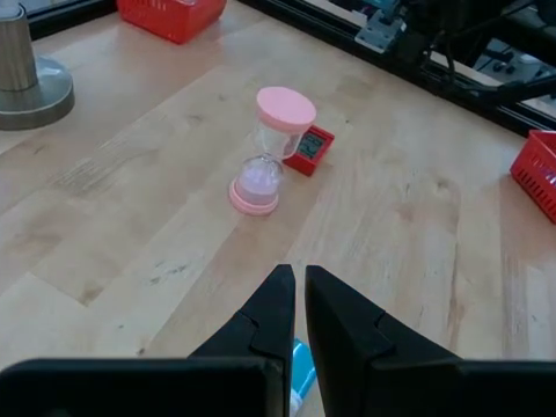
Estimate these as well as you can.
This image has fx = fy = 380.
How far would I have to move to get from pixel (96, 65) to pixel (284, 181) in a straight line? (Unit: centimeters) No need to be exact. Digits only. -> 24
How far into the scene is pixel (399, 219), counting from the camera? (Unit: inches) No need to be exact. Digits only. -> 15
